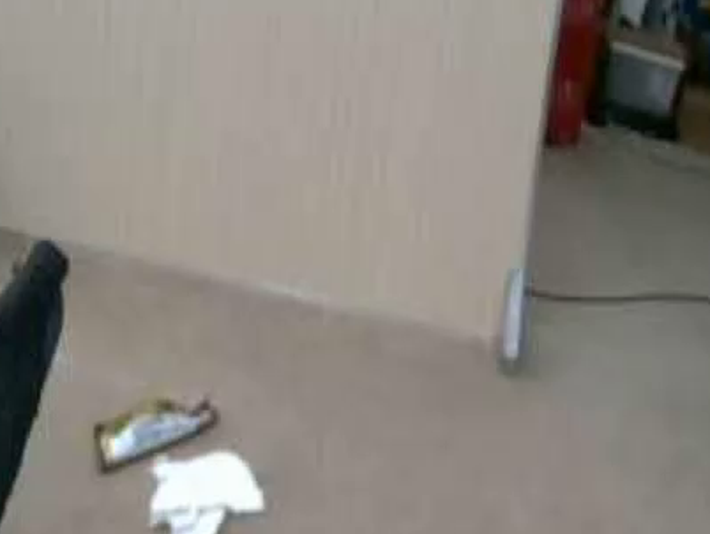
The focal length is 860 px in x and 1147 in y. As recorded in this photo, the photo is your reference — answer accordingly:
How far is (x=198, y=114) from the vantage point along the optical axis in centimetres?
164.0

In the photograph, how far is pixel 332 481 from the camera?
3.725ft

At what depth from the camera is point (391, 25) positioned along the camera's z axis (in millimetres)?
1577

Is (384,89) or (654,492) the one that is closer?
(654,492)

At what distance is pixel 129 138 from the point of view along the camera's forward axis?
1.661 metres

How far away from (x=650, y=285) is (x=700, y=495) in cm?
93.6

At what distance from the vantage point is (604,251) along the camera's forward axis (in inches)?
91.79

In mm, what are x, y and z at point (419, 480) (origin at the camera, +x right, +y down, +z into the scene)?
(87, 217, 1171)

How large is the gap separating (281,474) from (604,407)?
2.035 feet

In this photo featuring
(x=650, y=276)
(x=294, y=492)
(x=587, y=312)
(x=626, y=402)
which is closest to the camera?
(x=294, y=492)

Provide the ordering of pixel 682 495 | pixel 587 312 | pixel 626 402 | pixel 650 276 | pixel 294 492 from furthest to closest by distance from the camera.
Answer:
pixel 650 276, pixel 587 312, pixel 626 402, pixel 682 495, pixel 294 492

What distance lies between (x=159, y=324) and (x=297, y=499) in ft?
1.610

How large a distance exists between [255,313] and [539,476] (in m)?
0.582

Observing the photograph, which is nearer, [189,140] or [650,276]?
[189,140]

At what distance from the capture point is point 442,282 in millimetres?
1650

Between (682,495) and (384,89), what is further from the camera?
(384,89)

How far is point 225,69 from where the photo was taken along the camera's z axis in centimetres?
162.0

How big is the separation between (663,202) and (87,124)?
6.833 feet

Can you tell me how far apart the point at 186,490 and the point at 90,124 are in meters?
0.798

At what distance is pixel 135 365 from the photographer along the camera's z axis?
1.328 m

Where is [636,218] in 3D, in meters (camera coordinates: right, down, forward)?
(0.889, -0.114, 2.729)

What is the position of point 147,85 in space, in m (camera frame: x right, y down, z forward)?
(-0.387, -0.252, 1.639)

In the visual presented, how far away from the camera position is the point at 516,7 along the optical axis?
5.097 feet
